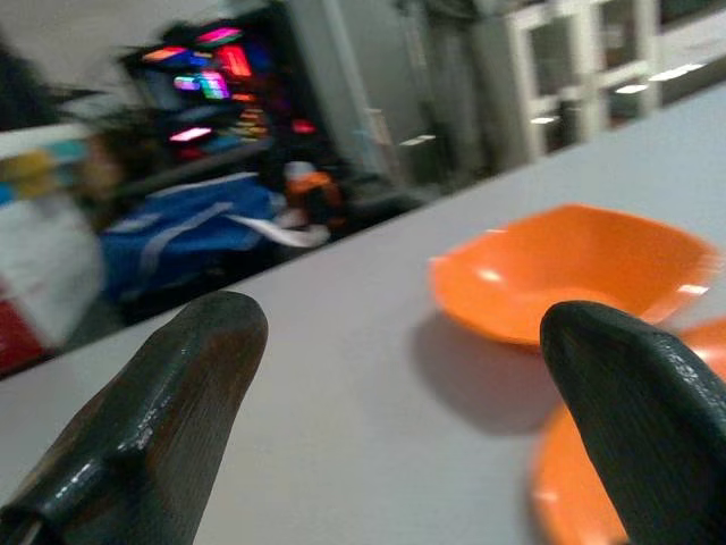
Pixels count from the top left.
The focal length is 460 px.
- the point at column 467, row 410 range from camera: 0.334 m
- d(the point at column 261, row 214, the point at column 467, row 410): 0.635 m
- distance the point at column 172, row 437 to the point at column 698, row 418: 0.070 m
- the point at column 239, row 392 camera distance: 0.091 m
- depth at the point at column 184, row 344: 0.071 m
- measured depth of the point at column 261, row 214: 0.866 m
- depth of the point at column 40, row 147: 0.799 m
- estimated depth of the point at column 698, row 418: 0.061 m
